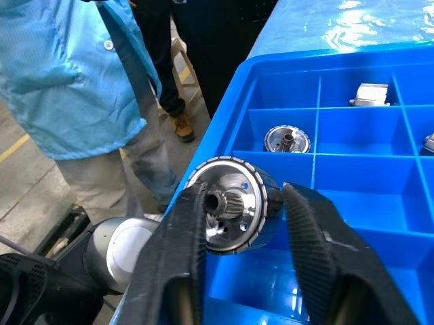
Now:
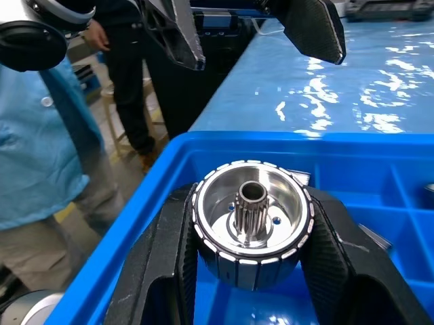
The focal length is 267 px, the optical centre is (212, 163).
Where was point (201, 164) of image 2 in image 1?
[269, 88]
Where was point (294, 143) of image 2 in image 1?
[369, 55]
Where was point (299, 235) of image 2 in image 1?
moved
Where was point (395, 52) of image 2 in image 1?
out of view
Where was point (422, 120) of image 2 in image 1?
out of view
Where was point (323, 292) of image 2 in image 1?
on the gripper
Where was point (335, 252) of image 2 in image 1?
on the gripper
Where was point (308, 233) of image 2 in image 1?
on the gripper
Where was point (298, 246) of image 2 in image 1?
on the gripper
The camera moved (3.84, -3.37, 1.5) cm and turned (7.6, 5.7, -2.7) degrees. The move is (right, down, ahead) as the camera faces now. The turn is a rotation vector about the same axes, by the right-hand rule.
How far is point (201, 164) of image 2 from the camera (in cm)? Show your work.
In image 1: (269, 88)
Lens distortion: small
With the camera's turn undone = (269, 88) rotated by (-7.6, -5.7, 2.7) degrees = (243, 128)
Parallax in x = 243 − 201 = 42 px
Pixels from centre = 243 − 212 = 31 px
Depth = (focal length × move right − pixels from centre × move ahead) / parallax = (267 × 3.84 − 31 × 1.5) / 42 = (1025.28 − 46.5) / 42 = 978.78 / 42 = 23.3 cm
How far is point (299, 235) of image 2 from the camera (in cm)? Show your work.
In image 1: it moved, so can't triangulate
Estimated depth ≈ 7.1 cm
